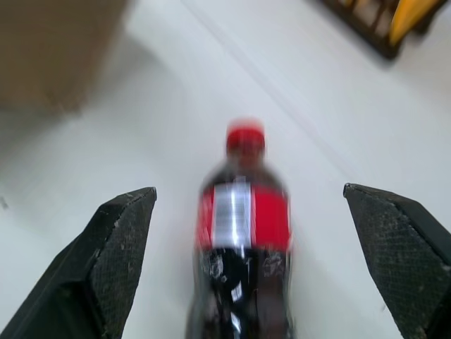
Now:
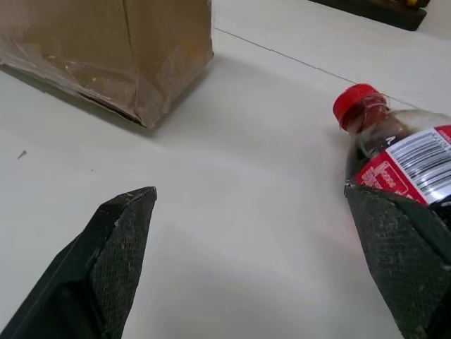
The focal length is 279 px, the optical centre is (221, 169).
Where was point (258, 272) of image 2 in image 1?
hidden
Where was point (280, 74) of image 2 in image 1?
[223, 97]
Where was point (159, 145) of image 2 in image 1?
[84, 135]
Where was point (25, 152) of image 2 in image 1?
out of view
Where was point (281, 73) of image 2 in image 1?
[225, 97]
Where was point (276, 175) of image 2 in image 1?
[163, 192]
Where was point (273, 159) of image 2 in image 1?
[168, 177]
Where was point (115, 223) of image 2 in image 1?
on the gripper
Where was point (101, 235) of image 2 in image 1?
on the gripper
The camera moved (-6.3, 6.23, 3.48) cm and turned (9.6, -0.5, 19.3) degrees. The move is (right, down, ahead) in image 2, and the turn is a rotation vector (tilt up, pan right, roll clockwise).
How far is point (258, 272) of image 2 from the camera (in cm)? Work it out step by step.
Same point in image 1: hidden, so can't triangulate
Estimated depth ≈ 12.9 cm
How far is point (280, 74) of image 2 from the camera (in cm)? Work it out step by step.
Same point in image 1: (223, 97)
Lens distortion: small
Corrected for the turn = (223, 97) rotated by (-9.6, 0.5, -19.3) degrees = (210, 147)
Disparity in y = 147 - 74 = 73 px
Pixels from centre = 147 - 169 = -22 px
Depth = (focal length · move down - pixels from centre · move ahead) / disparity = (279 · 6.23 - (-22) · 3.48) / 73 = (1738.17 - (-76.56)) / 73 = 1814.73 / 73 = 24.9 cm
